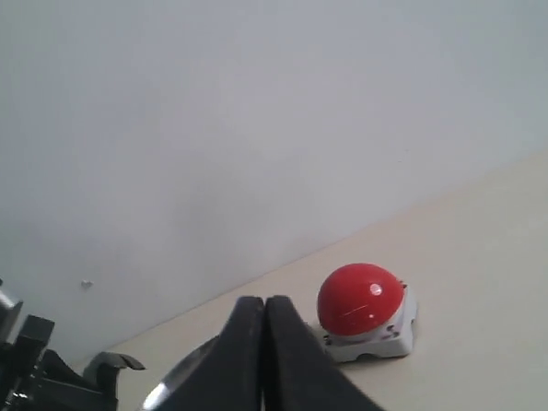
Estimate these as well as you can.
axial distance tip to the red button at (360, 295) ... 0.29 m.
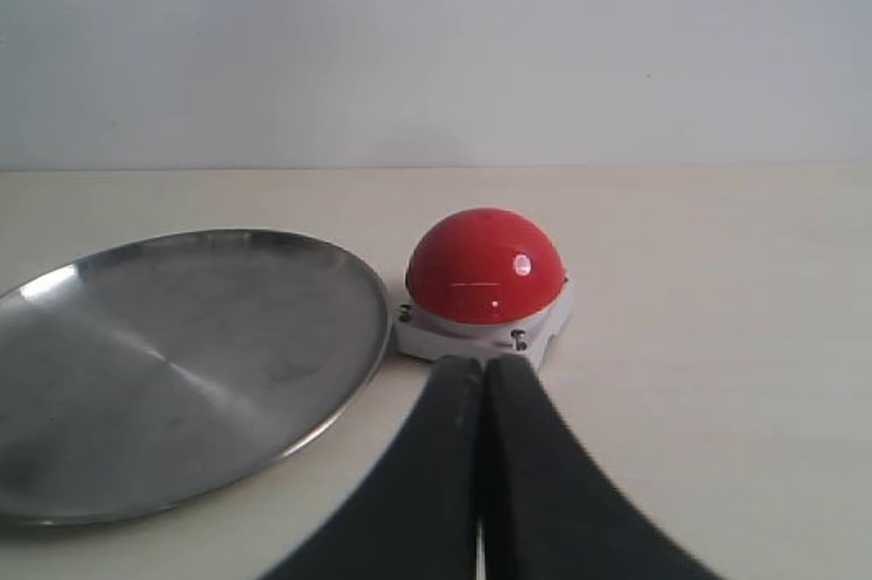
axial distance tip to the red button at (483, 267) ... 0.31 m.
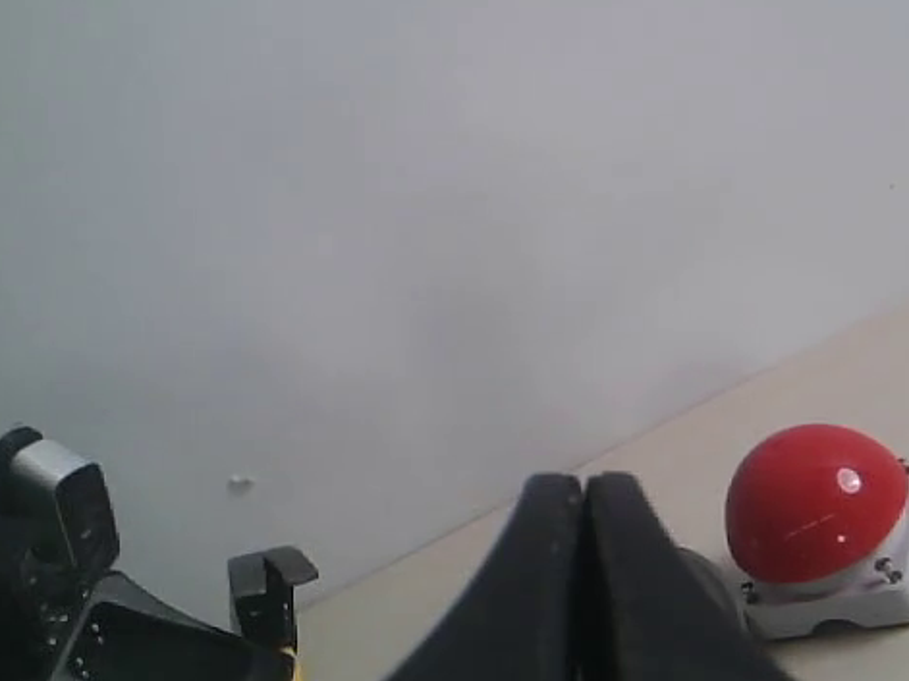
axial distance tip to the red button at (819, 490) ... 0.28 m.
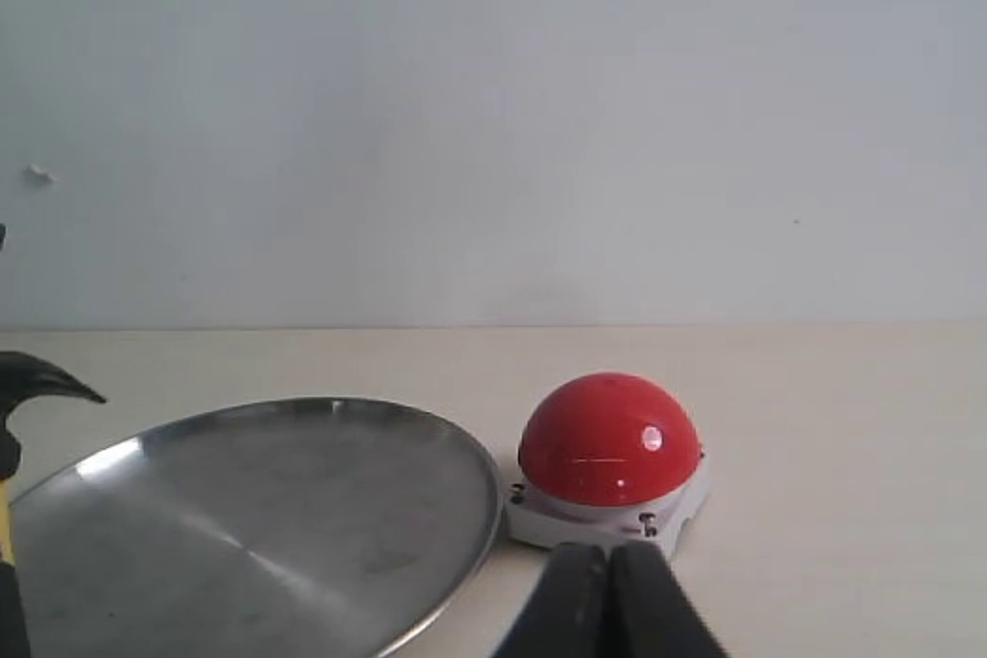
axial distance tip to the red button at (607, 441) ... 0.31 m.
